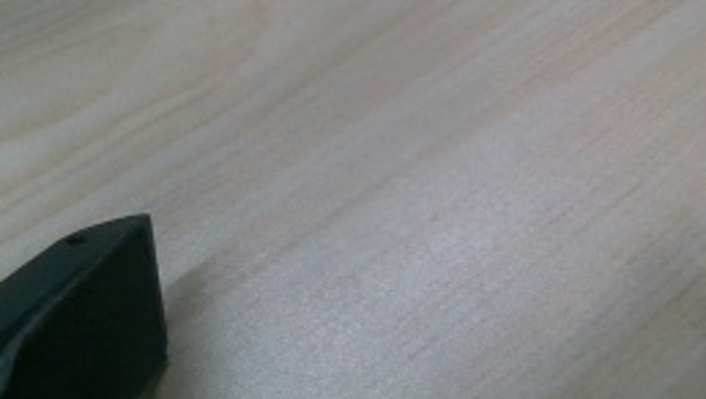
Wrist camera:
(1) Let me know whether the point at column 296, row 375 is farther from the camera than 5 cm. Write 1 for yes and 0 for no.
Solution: 1
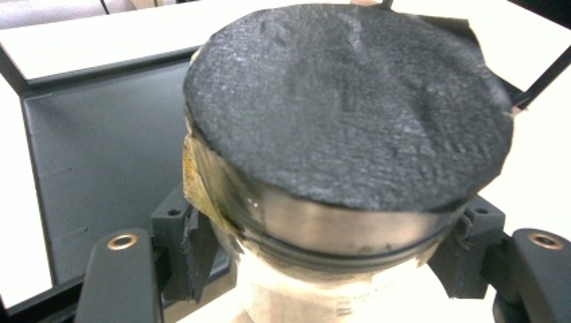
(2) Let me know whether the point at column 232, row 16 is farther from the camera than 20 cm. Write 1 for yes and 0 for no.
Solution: 1
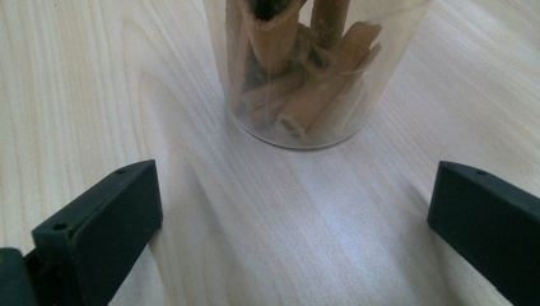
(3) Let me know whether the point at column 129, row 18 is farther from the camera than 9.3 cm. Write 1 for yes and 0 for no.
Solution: 1
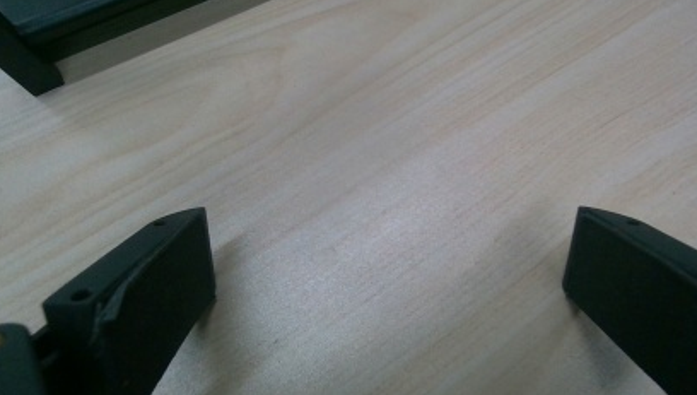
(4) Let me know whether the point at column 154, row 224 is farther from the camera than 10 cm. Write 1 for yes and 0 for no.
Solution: 0
